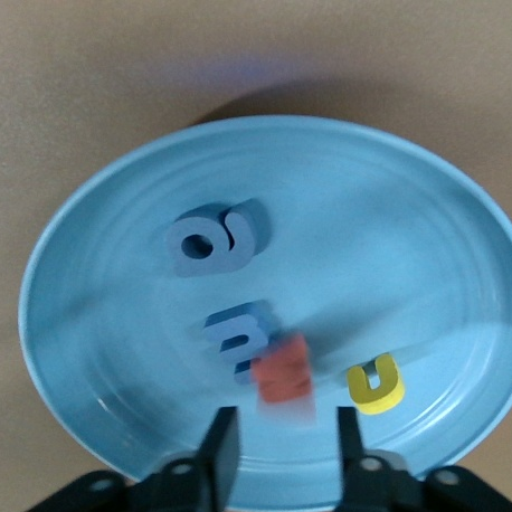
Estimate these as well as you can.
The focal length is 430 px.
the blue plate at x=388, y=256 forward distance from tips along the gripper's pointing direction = 0.014 m
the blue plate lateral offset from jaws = right by 0.040 m
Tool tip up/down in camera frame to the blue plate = up
